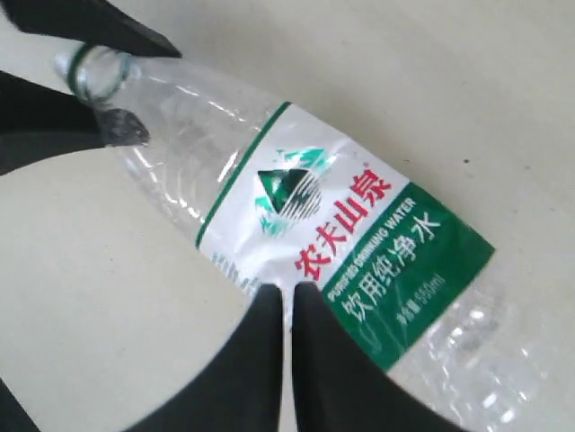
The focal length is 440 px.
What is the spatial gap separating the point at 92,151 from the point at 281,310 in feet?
0.64

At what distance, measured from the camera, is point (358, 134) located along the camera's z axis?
18.9 centimetres

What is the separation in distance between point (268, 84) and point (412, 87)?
2.49 inches

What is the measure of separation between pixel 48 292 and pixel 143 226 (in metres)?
0.10

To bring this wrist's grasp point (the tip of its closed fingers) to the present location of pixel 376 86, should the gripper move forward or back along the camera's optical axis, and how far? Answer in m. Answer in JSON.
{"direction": "forward", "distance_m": 0.061}

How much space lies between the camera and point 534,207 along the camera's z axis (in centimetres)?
17.0

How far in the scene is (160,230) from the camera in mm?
246

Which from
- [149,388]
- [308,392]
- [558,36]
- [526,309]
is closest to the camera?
[308,392]

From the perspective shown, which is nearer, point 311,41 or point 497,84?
point 497,84

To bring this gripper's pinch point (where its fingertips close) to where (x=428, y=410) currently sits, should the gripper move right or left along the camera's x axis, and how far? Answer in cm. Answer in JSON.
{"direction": "right", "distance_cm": 2.1}

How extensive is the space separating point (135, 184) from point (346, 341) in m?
0.19

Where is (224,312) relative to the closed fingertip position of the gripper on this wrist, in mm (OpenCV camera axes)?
(-33, 31, 120)

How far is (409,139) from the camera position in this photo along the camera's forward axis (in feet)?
0.59

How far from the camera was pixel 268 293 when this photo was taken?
0.11 m

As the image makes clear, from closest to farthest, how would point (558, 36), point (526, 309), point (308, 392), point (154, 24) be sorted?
1. point (308, 392)
2. point (558, 36)
3. point (526, 309)
4. point (154, 24)

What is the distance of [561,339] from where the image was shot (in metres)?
0.18

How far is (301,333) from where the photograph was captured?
8.9 cm

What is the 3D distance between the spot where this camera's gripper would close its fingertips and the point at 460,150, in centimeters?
10.1

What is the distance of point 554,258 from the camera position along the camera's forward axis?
0.562 feet

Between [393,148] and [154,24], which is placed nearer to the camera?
[393,148]

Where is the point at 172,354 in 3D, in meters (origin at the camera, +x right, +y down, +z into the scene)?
(-0.067, 0.093, 0.262)

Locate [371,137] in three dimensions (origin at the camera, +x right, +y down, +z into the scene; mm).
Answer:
(36, -25, 187)

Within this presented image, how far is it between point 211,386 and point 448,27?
15.0 cm

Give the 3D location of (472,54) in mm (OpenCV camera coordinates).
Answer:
(68, -52, 164)

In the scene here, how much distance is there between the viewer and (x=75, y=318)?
0.947 feet

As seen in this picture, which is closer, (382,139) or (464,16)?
(464,16)

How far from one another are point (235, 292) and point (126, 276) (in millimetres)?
74
